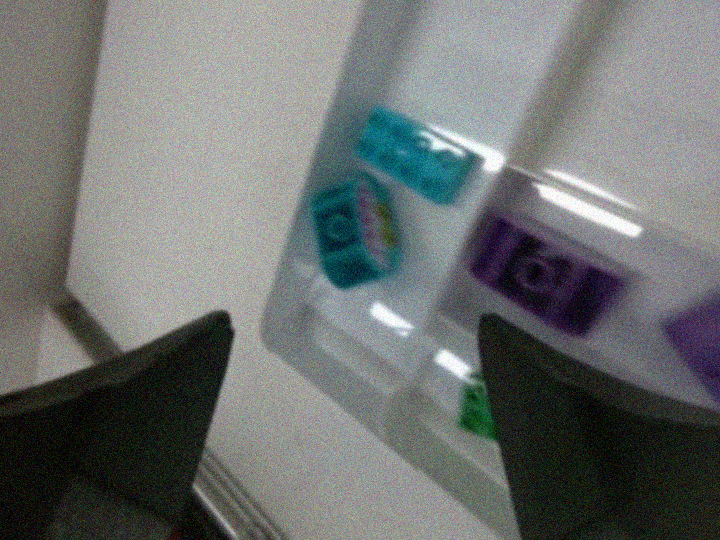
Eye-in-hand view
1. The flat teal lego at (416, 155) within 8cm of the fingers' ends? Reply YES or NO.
NO.
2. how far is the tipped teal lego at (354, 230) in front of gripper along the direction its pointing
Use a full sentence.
In the pointing direction, the distance still to close between the jaws and the tipped teal lego at (354, 230) is 8.8cm.
